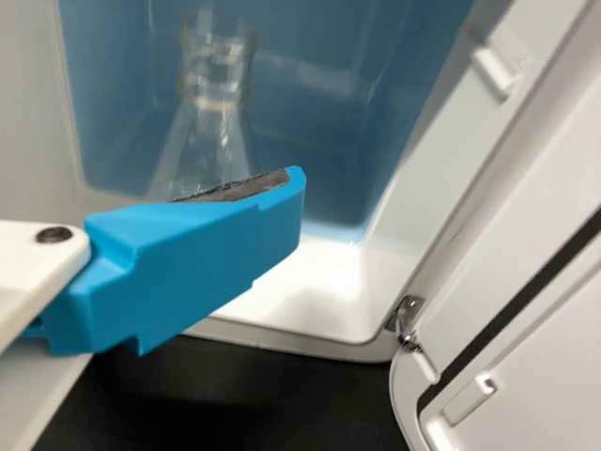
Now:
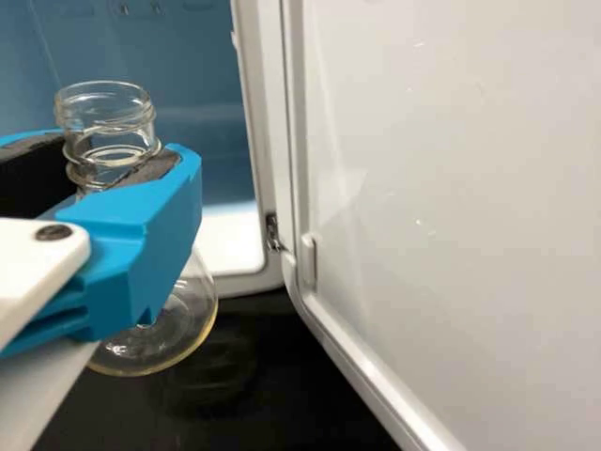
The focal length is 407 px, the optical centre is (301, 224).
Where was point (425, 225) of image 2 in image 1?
out of view
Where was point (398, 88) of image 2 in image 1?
out of view
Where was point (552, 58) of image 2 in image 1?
out of view
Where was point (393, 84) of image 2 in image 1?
out of view
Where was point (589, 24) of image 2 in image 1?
out of view
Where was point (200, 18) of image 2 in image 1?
out of view
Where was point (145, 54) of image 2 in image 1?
out of view
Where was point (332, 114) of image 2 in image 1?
out of view
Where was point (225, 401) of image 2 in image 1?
out of view
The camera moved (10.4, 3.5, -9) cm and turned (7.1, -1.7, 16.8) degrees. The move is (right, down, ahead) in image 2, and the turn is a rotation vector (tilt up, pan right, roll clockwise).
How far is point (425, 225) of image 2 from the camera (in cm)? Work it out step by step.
Match in image 1: out of view, so can't triangulate
Estimated depth ≈ 16.8 cm
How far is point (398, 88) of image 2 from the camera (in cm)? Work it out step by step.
Match in image 1: out of view, so can't triangulate
Estimated depth ≈ 15.8 cm
